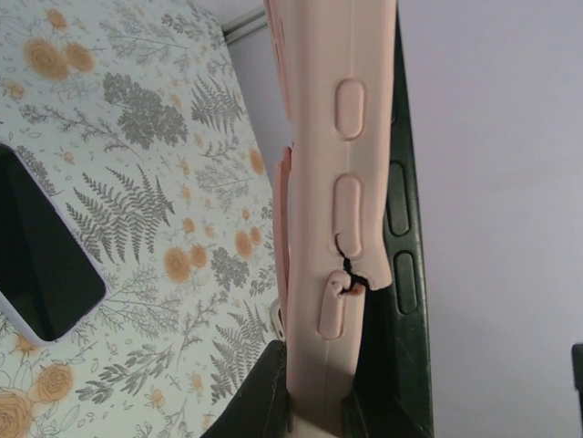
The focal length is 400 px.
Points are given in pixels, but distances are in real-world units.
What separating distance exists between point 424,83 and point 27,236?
59.6cm

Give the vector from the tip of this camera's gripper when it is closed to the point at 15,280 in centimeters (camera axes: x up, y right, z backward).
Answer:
(-1.0, -20.5, -19.6)

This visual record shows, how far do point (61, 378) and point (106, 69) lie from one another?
31.5 cm

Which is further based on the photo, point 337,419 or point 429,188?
point 429,188

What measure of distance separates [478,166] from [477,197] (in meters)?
0.052

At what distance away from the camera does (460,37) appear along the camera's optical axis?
61.7cm

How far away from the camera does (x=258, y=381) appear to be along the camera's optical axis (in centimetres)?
7.0

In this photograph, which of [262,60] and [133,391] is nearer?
[133,391]

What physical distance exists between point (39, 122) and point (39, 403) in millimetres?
231

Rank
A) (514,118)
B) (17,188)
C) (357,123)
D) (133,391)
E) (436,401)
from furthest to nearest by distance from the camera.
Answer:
(436,401), (514,118), (133,391), (17,188), (357,123)

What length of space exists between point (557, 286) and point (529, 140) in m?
0.244

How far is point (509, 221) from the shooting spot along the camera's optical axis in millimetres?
636

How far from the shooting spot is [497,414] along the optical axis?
697 mm

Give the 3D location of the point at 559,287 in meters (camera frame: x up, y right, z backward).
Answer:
(-0.113, 0.442, -0.624)

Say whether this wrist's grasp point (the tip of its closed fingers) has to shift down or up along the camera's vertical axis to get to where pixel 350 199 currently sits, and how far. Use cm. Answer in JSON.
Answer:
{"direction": "up", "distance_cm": 3.7}

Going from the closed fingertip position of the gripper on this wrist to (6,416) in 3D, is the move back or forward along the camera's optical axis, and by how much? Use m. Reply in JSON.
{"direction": "forward", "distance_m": 0.181}

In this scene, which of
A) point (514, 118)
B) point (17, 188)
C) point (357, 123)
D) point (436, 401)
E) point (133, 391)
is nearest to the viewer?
point (357, 123)

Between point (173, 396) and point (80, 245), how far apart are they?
17.7cm

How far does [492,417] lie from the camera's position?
70.1 centimetres

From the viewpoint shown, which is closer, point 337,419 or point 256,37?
point 337,419

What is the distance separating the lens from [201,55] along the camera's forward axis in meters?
0.627

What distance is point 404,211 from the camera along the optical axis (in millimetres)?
64

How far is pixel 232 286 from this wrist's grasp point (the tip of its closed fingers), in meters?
0.458

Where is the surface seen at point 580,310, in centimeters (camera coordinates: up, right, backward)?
(-14.9, 47.3, -61.8)

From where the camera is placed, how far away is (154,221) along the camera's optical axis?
1.462 feet

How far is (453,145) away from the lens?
0.649 meters

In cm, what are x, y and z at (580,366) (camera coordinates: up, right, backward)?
(-5.6, 11.0, -14.4)
